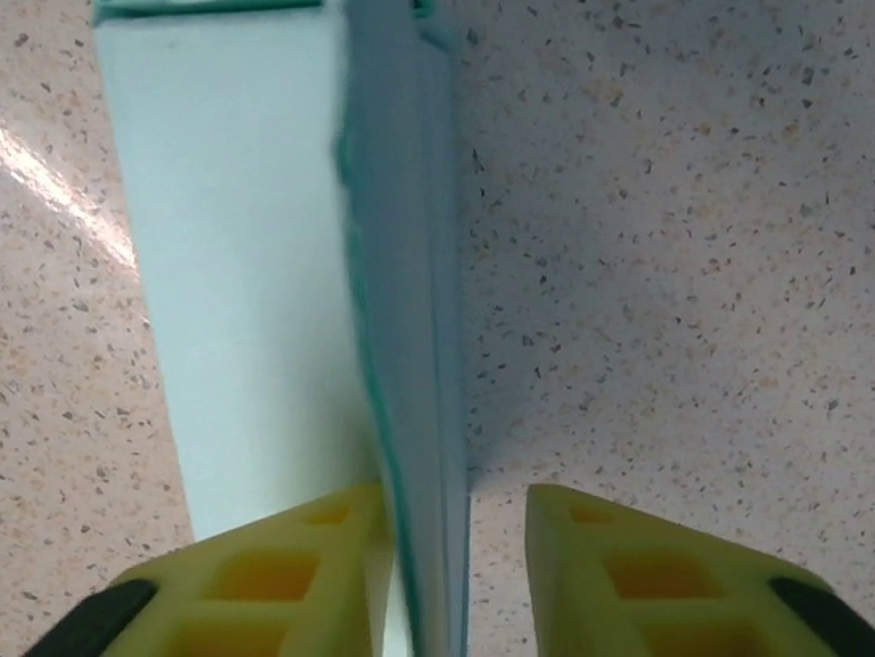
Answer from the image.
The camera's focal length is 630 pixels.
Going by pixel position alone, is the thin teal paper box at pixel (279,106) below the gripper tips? no
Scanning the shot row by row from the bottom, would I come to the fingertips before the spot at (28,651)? no
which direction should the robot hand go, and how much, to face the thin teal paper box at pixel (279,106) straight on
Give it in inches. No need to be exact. 1 to the left, 2 up
